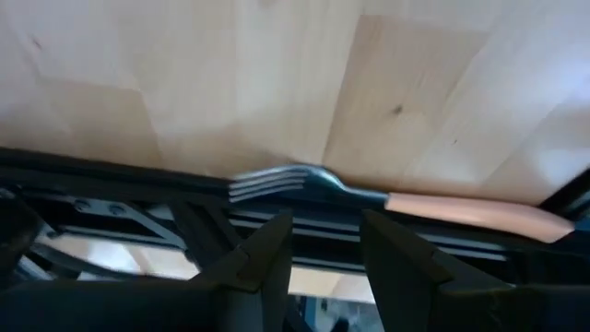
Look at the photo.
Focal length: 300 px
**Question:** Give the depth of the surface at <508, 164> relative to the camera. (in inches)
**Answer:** 6.6

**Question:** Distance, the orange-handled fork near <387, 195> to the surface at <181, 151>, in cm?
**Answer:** 12.8

